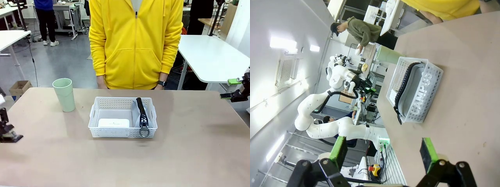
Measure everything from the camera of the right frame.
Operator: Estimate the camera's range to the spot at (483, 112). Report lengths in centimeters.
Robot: That's 23.5 centimeters.
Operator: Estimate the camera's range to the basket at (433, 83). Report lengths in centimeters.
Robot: That's 41.6 centimeters.
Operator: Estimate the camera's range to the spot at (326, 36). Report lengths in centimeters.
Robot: That's 425.6 centimeters.
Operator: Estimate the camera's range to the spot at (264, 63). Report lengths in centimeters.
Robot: That's 166.2 centimeters.
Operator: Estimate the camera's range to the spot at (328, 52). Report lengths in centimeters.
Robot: That's 461.8 centimeters.
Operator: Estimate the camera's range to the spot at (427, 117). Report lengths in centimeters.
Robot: That's 43.7 centimeters.
